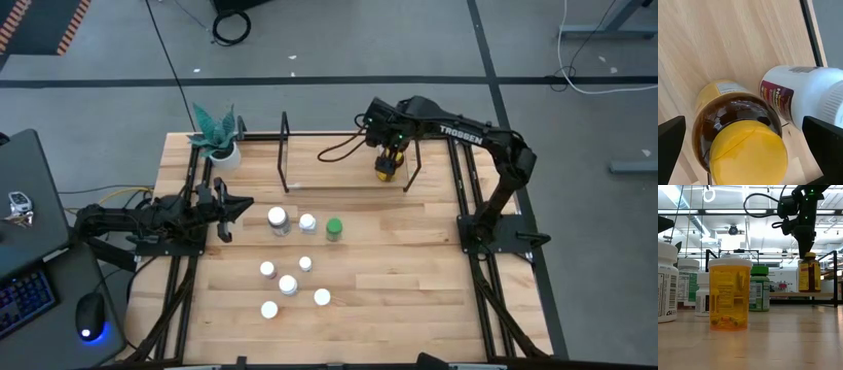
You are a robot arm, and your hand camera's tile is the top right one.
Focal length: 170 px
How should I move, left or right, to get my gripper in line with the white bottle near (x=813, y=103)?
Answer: Right
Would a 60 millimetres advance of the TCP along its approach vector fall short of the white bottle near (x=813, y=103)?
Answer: No
